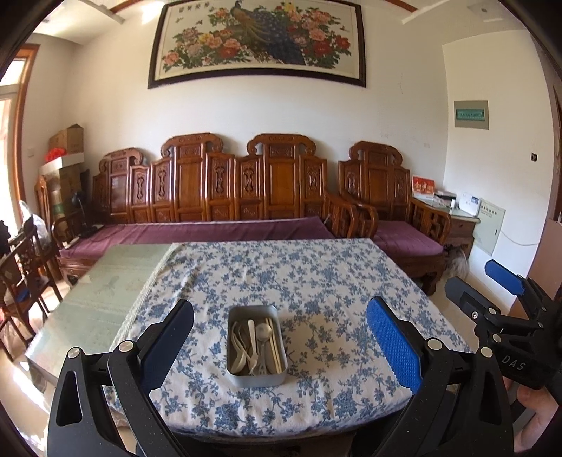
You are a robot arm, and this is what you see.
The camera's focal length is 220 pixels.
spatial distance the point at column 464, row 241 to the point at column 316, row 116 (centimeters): 167.4
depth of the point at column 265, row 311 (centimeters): 54.5
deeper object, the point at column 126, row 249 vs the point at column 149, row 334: point at column 126, row 249
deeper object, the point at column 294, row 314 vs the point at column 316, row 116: point at column 316, row 116
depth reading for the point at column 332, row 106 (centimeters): 146.7
